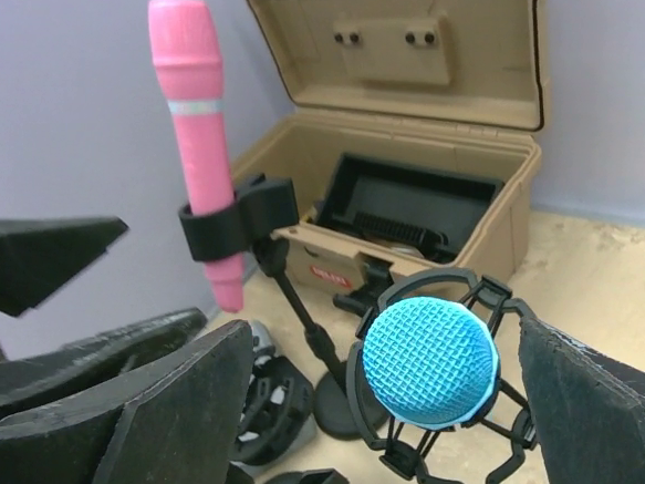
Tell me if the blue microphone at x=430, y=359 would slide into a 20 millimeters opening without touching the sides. no
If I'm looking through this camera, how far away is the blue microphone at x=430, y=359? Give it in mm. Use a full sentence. The estimated depth of the blue microphone at x=430, y=359 from the camera is 169 millimeters.
